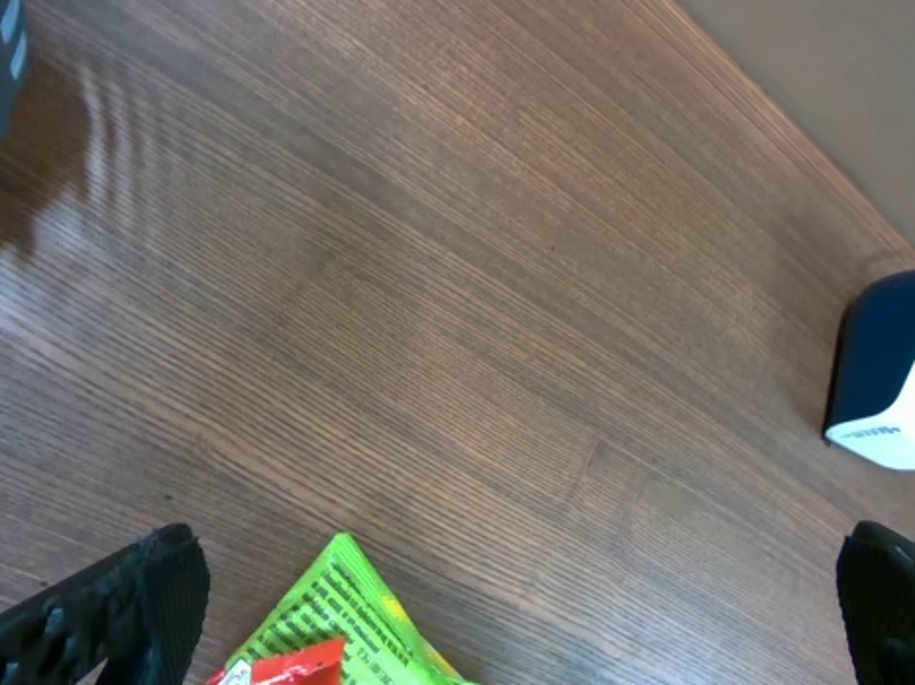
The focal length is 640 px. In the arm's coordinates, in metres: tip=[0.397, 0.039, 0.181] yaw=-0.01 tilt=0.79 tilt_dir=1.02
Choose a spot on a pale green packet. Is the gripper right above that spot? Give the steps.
Pale green packet: at (338, 603)
Spot straight below the gripper: (307, 496)
Error right in the picture ≈ 0.007 m
Error up in the picture ≈ -0.037 m
Picture right, in the arm's axes = (cos(yaw), sin(yaw)) = (cos(-0.01), sin(-0.01)) = (1.000, -0.010)
Picture up, in the arm's axes = (-sin(yaw), cos(yaw)) = (0.010, 1.000)
Move = error right · picture right + error up · picture up = 0.007 · (1.000, -0.010) + (-0.037) · (0.010, 1.000) = (0.007, -0.037) m
Goal = tip + move = (0.397, 0.039) + (0.007, -0.037) = (0.404, 0.002) m
Distance to move = √(0.007² + (-0.037)²) = 0.038 m
Lined up (within 0.02 m)? 0.038 ≥ 0.02, so no
